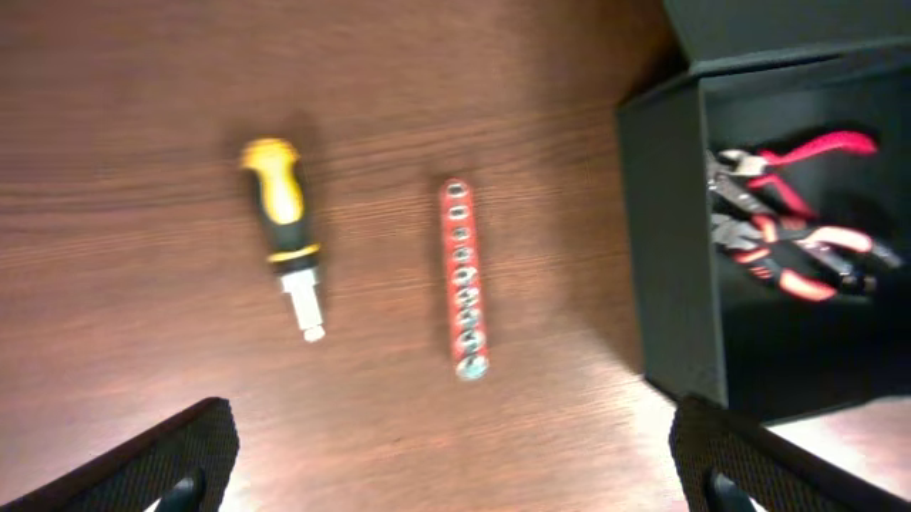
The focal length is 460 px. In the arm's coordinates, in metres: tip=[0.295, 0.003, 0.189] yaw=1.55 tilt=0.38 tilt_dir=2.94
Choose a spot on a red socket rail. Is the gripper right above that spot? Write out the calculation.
Red socket rail: at (461, 278)
Spot straight below the gripper: (432, 283)
Gap right in the picture ≈ 0.018 m
Gap up in the picture ≈ 0.004 m
Picture right, in the arm's axes = (cos(yaw), sin(yaw)) = (cos(1.55), sin(1.55)) = (0.021, 1.000)
Picture up, in the arm's axes = (-sin(yaw), cos(yaw)) = (-1.000, 0.021)
Move = gap right · picture right + gap up · picture up = 0.018 · (0.021, 1.000) + 0.004 · (-1.000, 0.021) = (-0.004, 0.018) m
Target = tip + move = (0.295, 0.003) + (-0.004, 0.018) = (0.291, 0.021) m
Length of the move = √((-0.004)² + 0.018²) = 0.018 m
Lined up (within 0.02 m)? 0.018 < 0.02, so yes
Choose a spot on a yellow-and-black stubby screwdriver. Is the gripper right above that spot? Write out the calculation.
Yellow-and-black stubby screwdriver: at (285, 226)
Spot straight below the gripper: (432, 283)
Gap right in the picture ≈ -0.081 m
Gap up in the picture ≈ 0.035 m
Picture right, in the arm's axes = (cos(yaw), sin(yaw)) = (cos(1.55), sin(1.55)) = (0.021, 1.000)
Picture up, in the arm's axes = (-sin(yaw), cos(yaw)) = (-1.000, 0.021)
Move = gap right · picture right + gap up · picture up = -0.081 · (0.021, 1.000) + 0.035 · (-1.000, 0.021) = (-0.037, -0.080) m
Target = tip + move = (0.295, 0.003) + (-0.037, -0.080) = (0.258, -0.077) m
Length of the move = √((-0.037)² + (-0.080)²) = 0.088 m
Lined up (within 0.02 m)? 0.088 ≥ 0.02, so no
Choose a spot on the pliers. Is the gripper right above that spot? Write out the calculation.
Pliers: at (790, 198)
Spot straight below the gripper: (432, 283)
Gap right in the picture ≈ 0.229 m
Gap up in the picture ≈ 0.057 m
Picture right, in the arm's axes = (cos(yaw), sin(yaw)) = (cos(1.55), sin(1.55)) = (0.021, 1.000)
Picture up, in the arm's axes = (-sin(yaw), cos(yaw)) = (-1.000, 0.021)
Move = gap right · picture right + gap up · picture up = 0.229 · (0.021, 1.000) + 0.057 · (-1.000, 0.021) = (-0.052, 0.230) m
Target = tip + move = (0.295, 0.003) + (-0.052, 0.230) = (0.243, 0.233) m
Length of the move = √((-0.052)² + 0.230²) = 0.236 m
Lined up (within 0.02 m)? 0.236 ≥ 0.02, so no
